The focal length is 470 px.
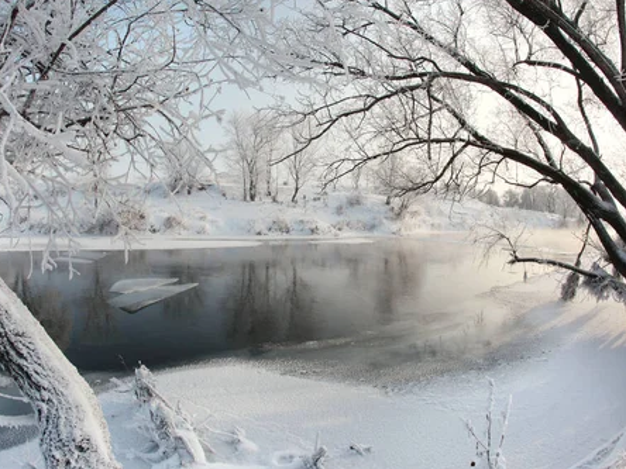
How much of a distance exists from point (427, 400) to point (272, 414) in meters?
2.00

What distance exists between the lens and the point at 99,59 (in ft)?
7.85

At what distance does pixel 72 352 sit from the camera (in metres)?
7.79

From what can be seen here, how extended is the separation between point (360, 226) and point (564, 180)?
27.6 metres

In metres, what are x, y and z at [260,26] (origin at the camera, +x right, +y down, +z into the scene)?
(-0.24, -0.96, 2.13)

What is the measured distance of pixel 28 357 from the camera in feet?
7.07

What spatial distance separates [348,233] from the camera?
3266 cm

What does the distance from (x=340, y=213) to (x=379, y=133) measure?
1164 inches

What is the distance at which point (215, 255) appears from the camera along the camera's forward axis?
1969 cm

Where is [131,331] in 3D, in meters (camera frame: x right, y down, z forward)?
(-3.54, 1.90, 9.09)

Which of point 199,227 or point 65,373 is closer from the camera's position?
point 65,373

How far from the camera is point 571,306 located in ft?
36.5

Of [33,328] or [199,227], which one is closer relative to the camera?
[33,328]

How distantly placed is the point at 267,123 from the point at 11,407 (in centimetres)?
505

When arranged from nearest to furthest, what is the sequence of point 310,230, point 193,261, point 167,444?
point 167,444 < point 193,261 < point 310,230

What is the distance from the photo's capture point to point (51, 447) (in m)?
2.12

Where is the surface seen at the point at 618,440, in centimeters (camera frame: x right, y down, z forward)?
(288, 194, 442)

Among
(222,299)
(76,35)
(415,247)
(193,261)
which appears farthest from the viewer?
(415,247)

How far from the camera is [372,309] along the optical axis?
36.7ft

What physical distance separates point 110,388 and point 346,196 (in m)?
34.8

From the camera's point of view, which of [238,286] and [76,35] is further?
[238,286]

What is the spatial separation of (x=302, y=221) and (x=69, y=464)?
2954cm

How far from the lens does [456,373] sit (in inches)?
276
